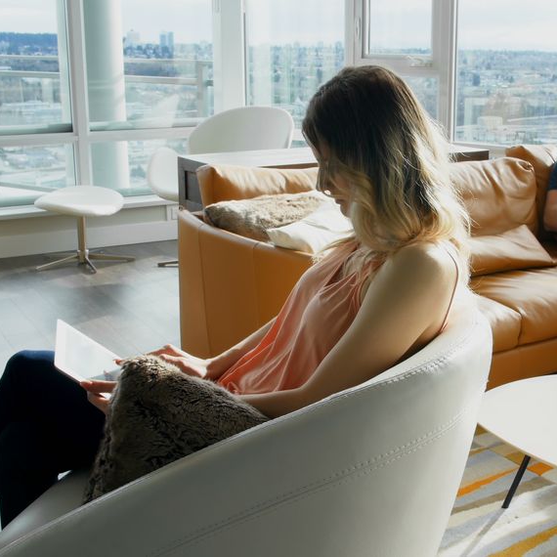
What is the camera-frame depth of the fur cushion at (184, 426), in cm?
120.9
